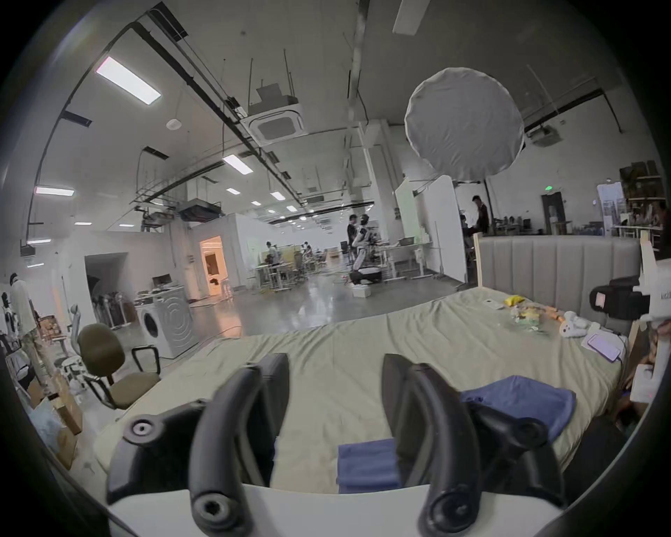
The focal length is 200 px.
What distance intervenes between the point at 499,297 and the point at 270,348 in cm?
122.8

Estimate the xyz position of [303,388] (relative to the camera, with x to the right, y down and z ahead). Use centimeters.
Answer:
(-10.3, 37.9, 55.5)

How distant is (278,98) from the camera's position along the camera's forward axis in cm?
203.5

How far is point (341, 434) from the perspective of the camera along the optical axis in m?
0.355

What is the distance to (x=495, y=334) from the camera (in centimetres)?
56.4

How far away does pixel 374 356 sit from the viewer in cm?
68.1

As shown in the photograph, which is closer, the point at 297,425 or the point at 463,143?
the point at 297,425

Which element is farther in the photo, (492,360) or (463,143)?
(463,143)

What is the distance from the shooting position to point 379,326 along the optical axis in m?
0.927

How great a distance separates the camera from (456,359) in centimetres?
52.6

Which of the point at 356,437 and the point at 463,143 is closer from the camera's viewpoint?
the point at 356,437

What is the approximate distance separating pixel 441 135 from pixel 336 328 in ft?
4.202

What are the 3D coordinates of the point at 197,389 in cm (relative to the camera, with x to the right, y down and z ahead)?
(-52.2, 45.6, 54.0)

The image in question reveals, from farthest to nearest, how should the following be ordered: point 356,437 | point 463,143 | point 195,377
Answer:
point 463,143
point 195,377
point 356,437

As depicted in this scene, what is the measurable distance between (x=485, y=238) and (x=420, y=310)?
555 mm

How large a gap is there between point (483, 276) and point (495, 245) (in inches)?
8.65

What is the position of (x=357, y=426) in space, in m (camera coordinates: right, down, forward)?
(0.052, 0.372, 0.375)

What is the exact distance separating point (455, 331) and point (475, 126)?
112.5 centimetres

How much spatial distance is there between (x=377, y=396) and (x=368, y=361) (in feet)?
0.612

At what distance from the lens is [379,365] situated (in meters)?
0.613

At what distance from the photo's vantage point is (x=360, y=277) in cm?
385.8

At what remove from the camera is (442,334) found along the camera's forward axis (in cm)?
70.6

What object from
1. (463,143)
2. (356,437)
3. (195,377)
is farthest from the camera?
(463,143)
